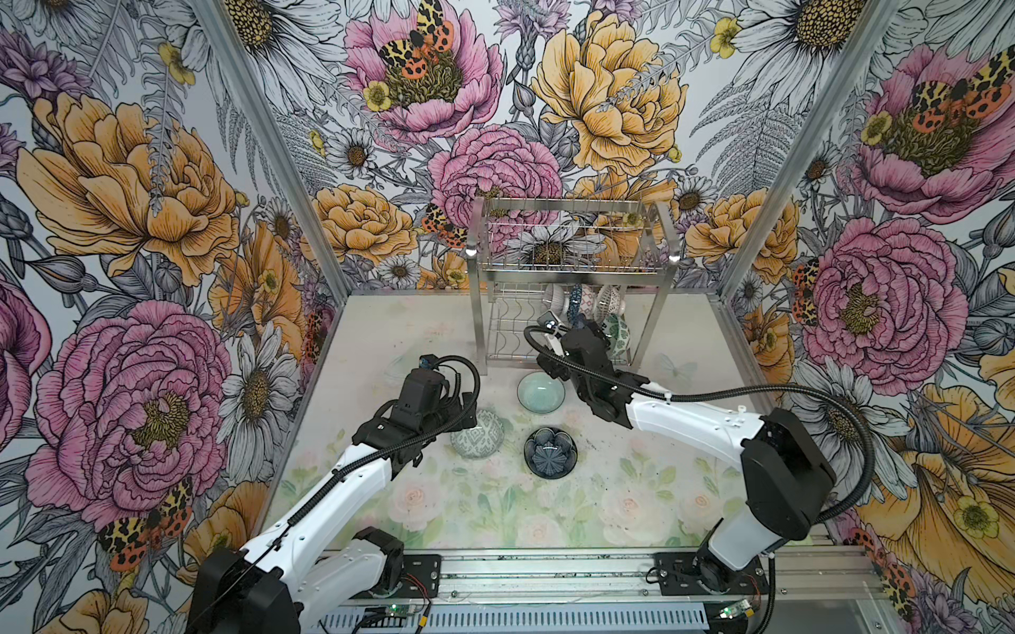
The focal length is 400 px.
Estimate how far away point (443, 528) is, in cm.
80.7
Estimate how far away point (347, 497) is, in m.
0.489
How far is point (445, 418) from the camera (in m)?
0.725
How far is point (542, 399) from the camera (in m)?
0.976
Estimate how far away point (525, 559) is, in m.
0.784
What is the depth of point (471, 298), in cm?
83.7
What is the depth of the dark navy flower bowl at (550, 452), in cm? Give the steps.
True size: about 11.3 cm
Edges: (531, 433), (569, 471)
Size in the image = sqrt((569 - 531)^2 + (471 - 433)^2) = 54 px
Depth = focal length * true size / size in the image = 400 * 11.3 / 54 = 83.7 cm
